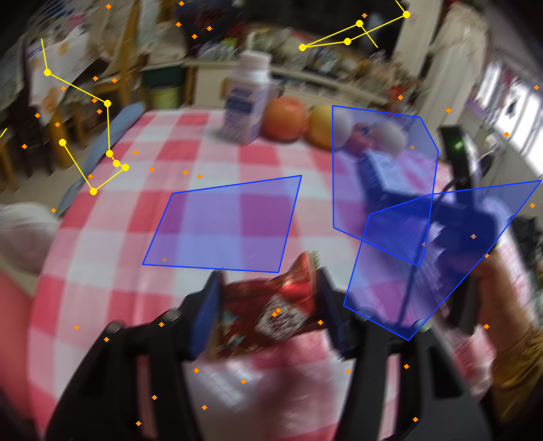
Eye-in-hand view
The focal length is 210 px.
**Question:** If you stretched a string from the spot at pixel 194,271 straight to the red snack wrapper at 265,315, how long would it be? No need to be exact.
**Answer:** about 0.08 m

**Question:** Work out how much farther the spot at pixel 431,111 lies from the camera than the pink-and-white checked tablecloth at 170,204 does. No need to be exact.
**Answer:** about 0.97 m

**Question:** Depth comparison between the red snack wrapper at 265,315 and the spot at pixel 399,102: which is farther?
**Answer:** the spot at pixel 399,102

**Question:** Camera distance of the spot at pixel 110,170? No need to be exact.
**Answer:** about 0.21 m

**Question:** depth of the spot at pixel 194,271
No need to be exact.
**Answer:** about 0.15 m

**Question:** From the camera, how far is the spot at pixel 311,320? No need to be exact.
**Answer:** about 0.10 m

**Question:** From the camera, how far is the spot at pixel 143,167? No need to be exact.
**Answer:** about 0.22 m

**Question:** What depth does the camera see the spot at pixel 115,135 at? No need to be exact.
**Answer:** about 0.25 m

